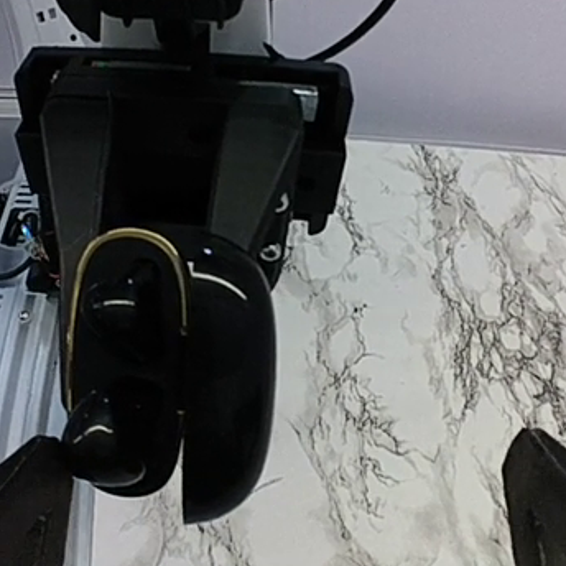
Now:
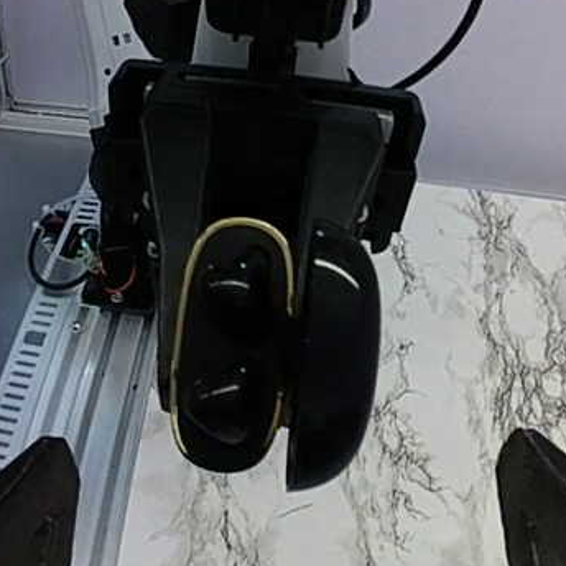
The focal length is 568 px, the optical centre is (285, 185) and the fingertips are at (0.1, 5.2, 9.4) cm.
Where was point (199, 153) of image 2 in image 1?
[99, 149]
